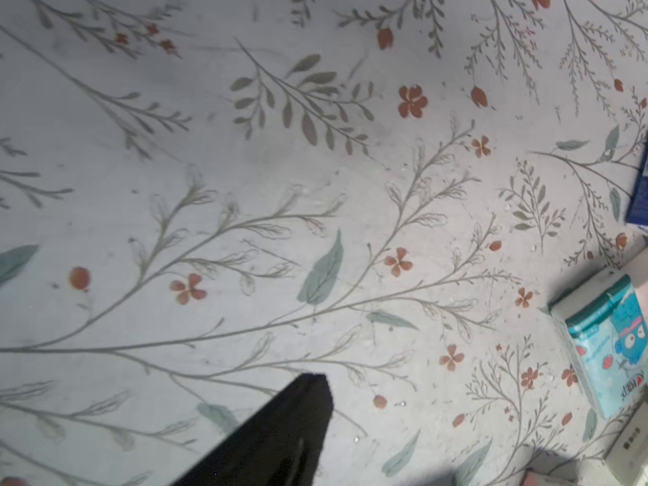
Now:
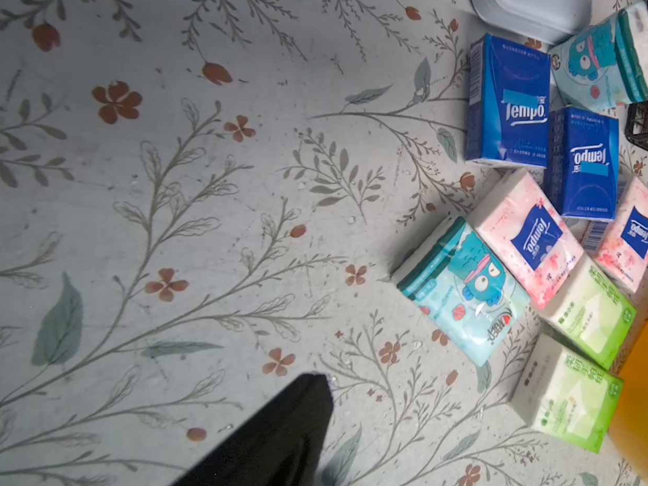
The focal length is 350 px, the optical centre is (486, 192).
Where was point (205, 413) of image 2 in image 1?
[391, 385]
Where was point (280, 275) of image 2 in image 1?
[474, 279]
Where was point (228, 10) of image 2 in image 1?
[500, 49]
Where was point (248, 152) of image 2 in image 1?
[481, 167]
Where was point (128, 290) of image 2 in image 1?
[373, 257]
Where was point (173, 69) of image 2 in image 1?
[452, 85]
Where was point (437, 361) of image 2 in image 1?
[560, 399]
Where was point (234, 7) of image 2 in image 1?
[504, 48]
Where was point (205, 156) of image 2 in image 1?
[453, 162]
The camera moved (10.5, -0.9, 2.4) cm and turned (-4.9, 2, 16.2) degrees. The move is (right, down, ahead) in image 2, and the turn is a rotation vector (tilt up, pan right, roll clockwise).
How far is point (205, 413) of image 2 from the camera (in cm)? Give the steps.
Match in image 1: (391, 385)
Lens distortion: small, but non-square pixels can throw off triangulation
Estimated depth ≈ 16.9 cm
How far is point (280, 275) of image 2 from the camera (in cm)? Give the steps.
Match in image 1: (474, 279)
Lens distortion: small
Without the rotation = (474, 279) rotated by (4.9, -2, -16.2) degrees = (482, 250)
Parallax in x = 482 − 280 = 202 px
Pixels from centre = 482 − 486 = -4 px
Depth = (focal length × move right − pixels from centre × move ahead) / parallax = (350 × 10.5 − (-4) × 2.4) / 202 = (3675 − (-9.6)) / 202 = 3684.6 / 202 = 18.2 cm
